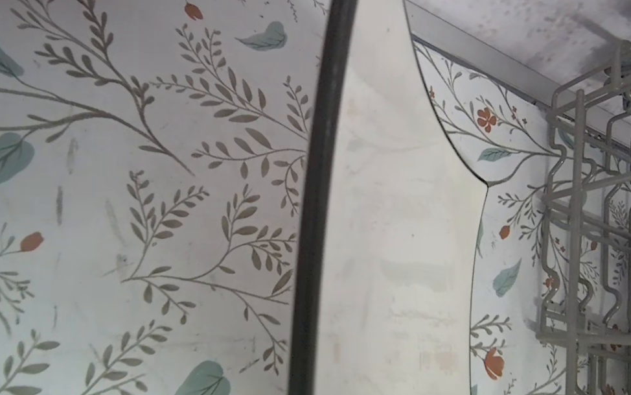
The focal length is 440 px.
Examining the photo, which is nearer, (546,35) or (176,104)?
(176,104)

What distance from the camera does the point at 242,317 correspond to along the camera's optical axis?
20.0 centimetres

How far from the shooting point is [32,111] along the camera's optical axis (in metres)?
0.185

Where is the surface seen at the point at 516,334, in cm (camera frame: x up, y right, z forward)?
(-8.0, 12.4, 26.3)

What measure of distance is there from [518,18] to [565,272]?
0.168m

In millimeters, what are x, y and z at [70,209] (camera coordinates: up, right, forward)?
(-5, -101, 183)

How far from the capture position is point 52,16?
0.642ft

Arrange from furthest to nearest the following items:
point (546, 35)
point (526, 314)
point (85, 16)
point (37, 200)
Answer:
point (546, 35) > point (526, 314) > point (85, 16) > point (37, 200)

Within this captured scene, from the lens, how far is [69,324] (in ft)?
0.570

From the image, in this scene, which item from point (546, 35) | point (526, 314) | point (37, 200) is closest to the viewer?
point (37, 200)

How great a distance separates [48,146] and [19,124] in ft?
0.043

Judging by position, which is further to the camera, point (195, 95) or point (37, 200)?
point (195, 95)

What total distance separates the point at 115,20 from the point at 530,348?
0.285 meters

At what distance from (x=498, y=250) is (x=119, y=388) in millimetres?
220

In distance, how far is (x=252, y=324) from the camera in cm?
20.1

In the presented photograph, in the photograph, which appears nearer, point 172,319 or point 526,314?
point 172,319

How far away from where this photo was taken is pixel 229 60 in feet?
0.735

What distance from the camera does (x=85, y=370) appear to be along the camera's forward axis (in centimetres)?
17.2

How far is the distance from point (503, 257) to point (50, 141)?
250mm

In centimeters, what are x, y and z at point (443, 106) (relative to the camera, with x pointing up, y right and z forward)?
(5.2, 7.9, 27.4)

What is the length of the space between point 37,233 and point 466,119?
0.784ft

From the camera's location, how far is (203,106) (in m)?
0.214

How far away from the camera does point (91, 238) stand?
0.601 ft
